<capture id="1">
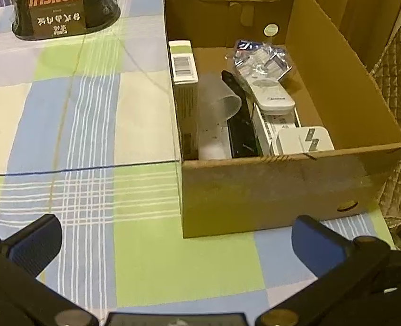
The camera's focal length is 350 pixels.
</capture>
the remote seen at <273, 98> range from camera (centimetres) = 37.9
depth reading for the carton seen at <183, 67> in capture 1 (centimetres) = 33.7
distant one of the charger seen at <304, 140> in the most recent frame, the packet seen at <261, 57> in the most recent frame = packet
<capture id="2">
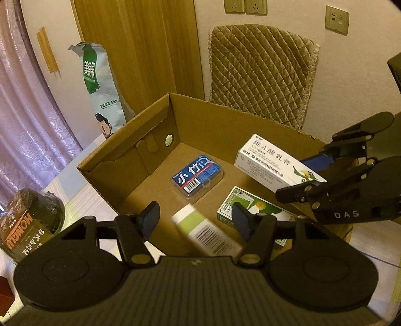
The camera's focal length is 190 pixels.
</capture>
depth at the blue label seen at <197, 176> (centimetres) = 31.1
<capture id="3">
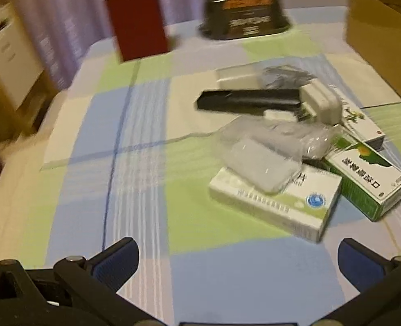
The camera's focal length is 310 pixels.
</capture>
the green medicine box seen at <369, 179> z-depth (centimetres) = 26.8
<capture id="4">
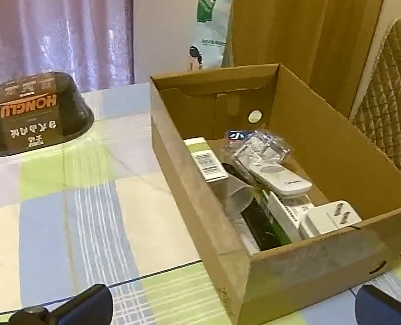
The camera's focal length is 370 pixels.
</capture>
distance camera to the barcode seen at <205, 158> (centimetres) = 37.5
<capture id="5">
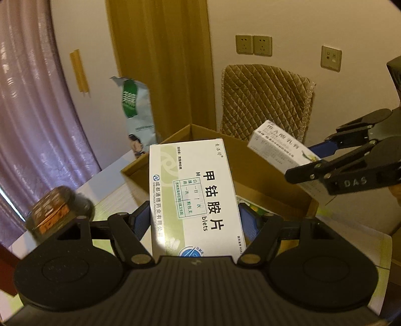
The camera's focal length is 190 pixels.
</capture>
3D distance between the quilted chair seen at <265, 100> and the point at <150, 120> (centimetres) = 52.3
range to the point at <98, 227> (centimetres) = 8.5
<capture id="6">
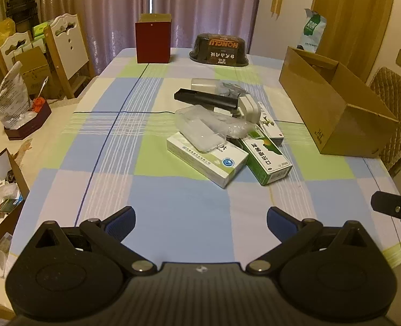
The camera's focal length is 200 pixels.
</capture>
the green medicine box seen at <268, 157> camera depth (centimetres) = 30.8
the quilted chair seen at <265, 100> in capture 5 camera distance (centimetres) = 71.6
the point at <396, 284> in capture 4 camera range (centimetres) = 39.2
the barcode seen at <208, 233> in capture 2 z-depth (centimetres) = 15.8
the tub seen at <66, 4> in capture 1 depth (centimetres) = 53.2
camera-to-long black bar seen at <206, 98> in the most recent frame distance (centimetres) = 42.8
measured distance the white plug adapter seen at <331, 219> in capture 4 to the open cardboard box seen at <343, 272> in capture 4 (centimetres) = 5.8
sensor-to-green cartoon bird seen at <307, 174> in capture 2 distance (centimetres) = 17.6
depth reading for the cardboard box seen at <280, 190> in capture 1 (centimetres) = 30.5
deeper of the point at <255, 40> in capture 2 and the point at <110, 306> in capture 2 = point at <255, 40> in capture 2
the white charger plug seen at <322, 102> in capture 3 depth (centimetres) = 32.4
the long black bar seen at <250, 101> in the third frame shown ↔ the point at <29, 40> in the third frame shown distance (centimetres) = 120.7
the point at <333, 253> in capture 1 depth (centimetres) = 10.3
